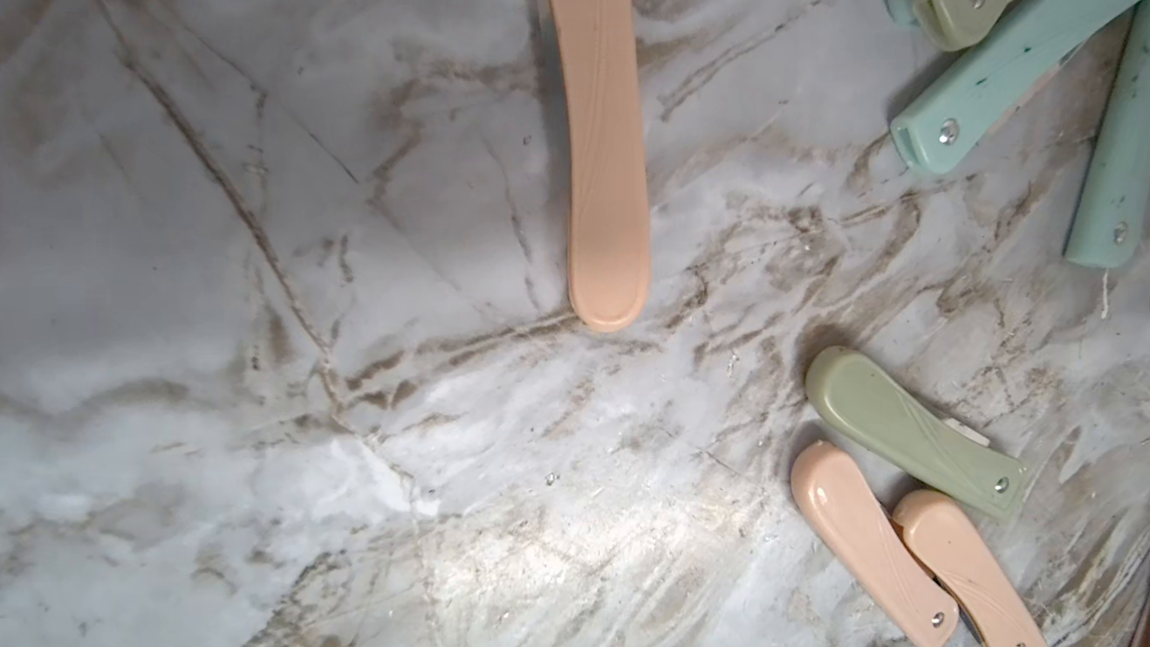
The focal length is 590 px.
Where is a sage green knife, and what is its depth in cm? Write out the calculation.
Location: (857, 398)
Endpoints: (894, 464), (930, 412)
Apparent size = sqrt((930 - 894)^2 + (464 - 412)^2) = 63 px
Physical size: about 2.0 cm
Distance from the camera = focal length * physical size / apparent size = 590 * 2.0 / 63 = 18.7 cm
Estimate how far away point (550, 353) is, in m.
0.167
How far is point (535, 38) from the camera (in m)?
0.146
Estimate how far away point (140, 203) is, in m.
0.135
